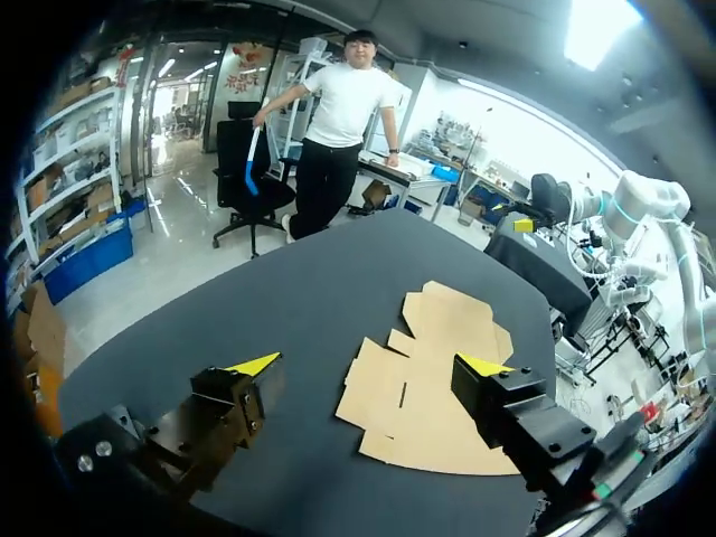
Q1. Tell me whether the box at (430, 391) is closer to the camera than the surface at (486, 125).
[A] Yes
[B] No
A1. A

Q2. What's the camera's distance to the surface at (336, 260)?
[A] 29.9 cm
[B] 91.8 cm
[C] 52.4 cm
A2. C

Q3. I want to know how far the surface at (284, 399) is from the camera.
[A] 26.1 cm
[B] 197.4 cm
[C] 100.6 cm
[D] 51.2 cm
A3. A

Q4. How far back from the lens is the surface at (299, 142)?
[A] 90.0 cm
[B] 239.3 cm
[C] 146.7 cm
A4. B

